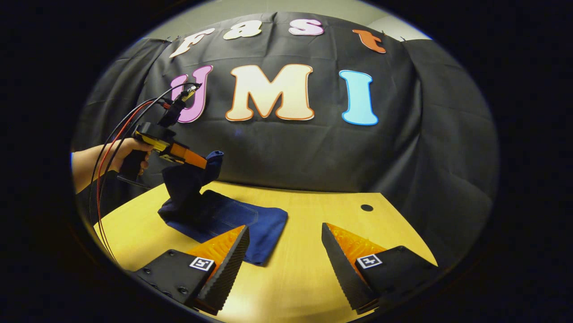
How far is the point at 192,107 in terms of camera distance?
1.705ft

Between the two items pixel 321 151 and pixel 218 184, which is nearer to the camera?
pixel 321 151

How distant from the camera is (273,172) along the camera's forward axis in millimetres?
626

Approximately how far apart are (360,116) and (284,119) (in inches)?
12.48

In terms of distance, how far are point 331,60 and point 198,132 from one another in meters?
0.727

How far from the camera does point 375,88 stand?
17.95 inches

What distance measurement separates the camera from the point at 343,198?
1.890 ft

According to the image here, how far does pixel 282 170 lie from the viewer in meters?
0.617

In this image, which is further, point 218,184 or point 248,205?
point 218,184

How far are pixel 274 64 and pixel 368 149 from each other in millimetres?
586

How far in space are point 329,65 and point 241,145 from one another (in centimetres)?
56.1

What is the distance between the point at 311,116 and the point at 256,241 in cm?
51.6

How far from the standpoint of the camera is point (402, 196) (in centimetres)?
57.1

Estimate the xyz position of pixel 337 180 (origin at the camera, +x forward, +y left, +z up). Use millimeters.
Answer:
(606, -226, -79)

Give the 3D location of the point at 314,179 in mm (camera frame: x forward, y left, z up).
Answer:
(617, -122, -71)

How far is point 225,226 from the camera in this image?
35.9 cm

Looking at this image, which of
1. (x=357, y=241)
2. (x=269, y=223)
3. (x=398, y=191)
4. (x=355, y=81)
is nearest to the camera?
(x=357, y=241)

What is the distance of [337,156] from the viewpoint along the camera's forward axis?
568 mm

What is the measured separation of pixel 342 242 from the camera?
99 millimetres

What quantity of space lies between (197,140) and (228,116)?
22.1 cm

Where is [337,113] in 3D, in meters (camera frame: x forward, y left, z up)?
(0.513, -0.203, 0.234)

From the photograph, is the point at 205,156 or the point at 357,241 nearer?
the point at 357,241

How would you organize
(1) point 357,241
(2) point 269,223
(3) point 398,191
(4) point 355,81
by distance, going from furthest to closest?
(3) point 398,191 > (4) point 355,81 > (2) point 269,223 > (1) point 357,241
